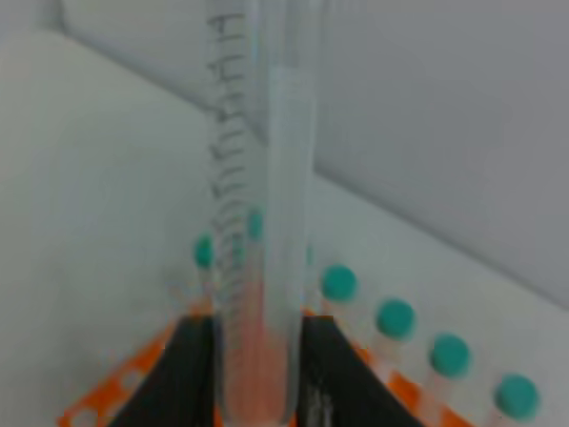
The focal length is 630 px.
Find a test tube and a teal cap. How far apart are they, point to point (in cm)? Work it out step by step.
Test tube: pixel (394, 323), depth ≈ 34.8 cm
Teal cap: pixel (450, 354), depth ≈ 33.1 cm
Gap in the image plane ≈ 2.7 cm
Depth gap = 34.8 - 33.1 = 1.7 cm
Distance = √(gap in the image plane² + depth gap²) = √(2.7² + 1.7²) = 3.2 cm
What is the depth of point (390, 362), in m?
0.37
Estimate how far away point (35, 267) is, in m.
0.52
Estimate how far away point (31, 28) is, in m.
0.81
